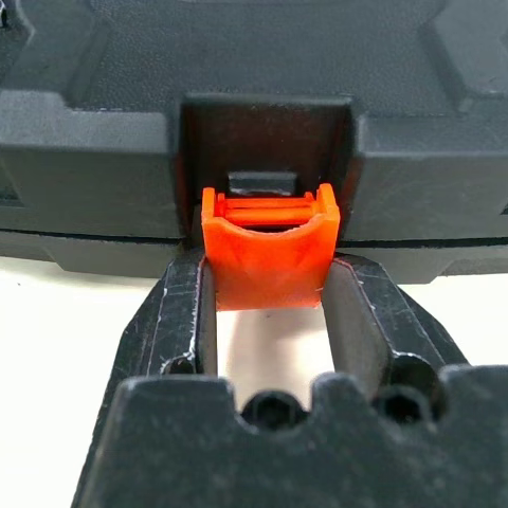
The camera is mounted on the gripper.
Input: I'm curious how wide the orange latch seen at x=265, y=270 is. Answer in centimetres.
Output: 2.6 cm wide.
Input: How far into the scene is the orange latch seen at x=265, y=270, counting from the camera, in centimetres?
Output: Close to 9.0 cm.
